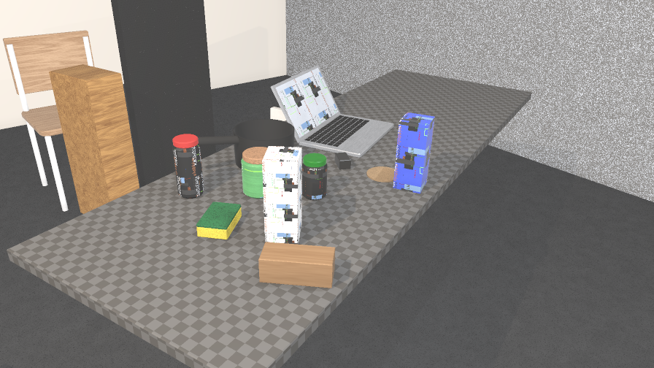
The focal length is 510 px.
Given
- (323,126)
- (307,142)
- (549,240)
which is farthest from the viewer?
(549,240)

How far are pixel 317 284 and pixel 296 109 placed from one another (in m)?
0.766

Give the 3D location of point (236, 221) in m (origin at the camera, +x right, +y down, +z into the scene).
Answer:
(-0.201, 0.083, 1.118)

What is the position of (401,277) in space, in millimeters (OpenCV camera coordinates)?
(334, 420, 2282)

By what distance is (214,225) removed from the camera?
1.062 metres

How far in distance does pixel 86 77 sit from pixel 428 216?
1.834 metres

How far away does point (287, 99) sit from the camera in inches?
60.72

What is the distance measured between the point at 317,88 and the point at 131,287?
0.986 meters

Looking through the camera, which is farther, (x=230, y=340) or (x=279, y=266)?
(x=279, y=266)

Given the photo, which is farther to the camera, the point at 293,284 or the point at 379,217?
the point at 379,217

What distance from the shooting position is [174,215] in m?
1.154

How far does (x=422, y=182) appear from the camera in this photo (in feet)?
4.172

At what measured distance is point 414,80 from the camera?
224.3 centimetres

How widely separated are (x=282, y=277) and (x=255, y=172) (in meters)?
0.342

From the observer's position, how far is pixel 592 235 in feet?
8.653

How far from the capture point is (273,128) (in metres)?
1.477

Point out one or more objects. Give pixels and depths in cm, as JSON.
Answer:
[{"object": "block", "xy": [297, 264], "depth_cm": 91.7}, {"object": "sponge", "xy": [219, 220], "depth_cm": 107.8}, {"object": "jar", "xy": [314, 176], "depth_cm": 119.8}, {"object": "box", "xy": [282, 194], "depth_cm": 100.2}]

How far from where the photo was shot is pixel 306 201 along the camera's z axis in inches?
48.42
